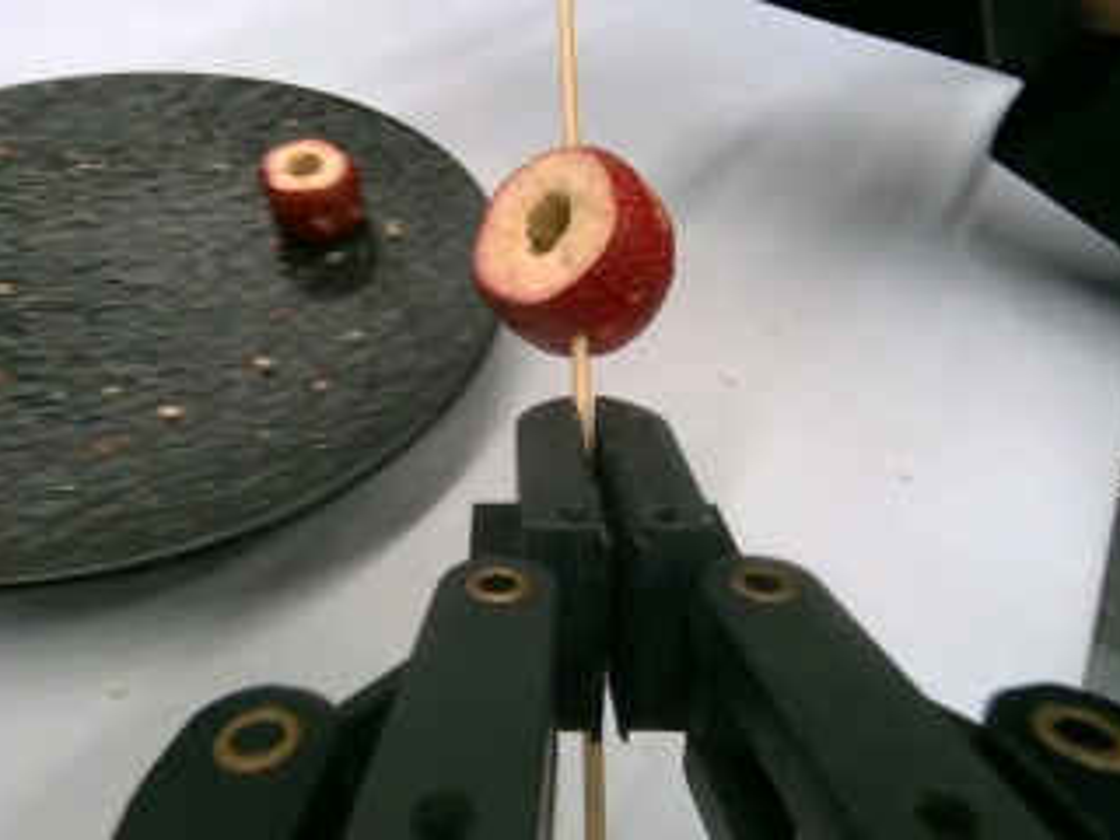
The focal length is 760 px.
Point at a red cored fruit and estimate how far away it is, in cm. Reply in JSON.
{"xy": [572, 260], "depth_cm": 9.3}
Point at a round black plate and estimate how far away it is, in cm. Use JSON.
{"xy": [36, 281], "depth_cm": 21.1}
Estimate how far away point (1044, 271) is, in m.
0.278
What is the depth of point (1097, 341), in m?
0.253
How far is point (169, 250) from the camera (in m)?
0.226
